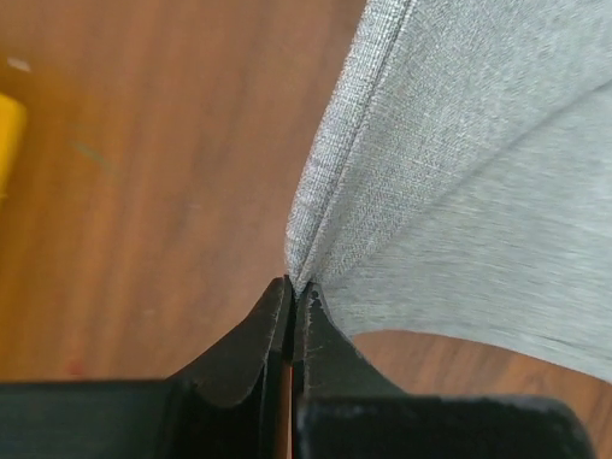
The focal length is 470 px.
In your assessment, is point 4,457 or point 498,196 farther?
point 498,196

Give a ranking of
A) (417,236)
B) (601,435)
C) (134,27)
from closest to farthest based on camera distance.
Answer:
(417,236) → (601,435) → (134,27)

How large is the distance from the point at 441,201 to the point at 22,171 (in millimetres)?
235

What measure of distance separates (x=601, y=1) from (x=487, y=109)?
6.1 cm

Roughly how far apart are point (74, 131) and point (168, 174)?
61mm

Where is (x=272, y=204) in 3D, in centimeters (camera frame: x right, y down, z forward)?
(-1.7, -1.3, 24.0)

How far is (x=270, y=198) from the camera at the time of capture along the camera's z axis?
240 mm

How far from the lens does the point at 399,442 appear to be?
0.03 metres

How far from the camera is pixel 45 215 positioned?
273mm

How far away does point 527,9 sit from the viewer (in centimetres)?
15.4

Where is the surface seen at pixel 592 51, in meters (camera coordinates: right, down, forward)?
(0.112, -0.069, 0.175)

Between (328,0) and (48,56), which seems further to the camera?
(48,56)

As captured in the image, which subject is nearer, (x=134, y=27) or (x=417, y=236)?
(x=417, y=236)

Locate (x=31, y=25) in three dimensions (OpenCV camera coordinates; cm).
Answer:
(-15.2, -11.3, 26.0)

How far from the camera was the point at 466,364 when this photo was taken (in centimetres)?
22.8

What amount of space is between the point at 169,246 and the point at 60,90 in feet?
0.35

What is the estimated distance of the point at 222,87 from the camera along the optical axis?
0.24 m

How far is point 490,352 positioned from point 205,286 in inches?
5.87

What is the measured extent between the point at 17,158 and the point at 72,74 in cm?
6.0

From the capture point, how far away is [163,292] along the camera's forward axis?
26.2 cm

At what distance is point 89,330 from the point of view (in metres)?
0.28

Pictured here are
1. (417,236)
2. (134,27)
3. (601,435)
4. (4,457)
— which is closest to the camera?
(4,457)

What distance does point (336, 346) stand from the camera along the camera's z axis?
0.305ft
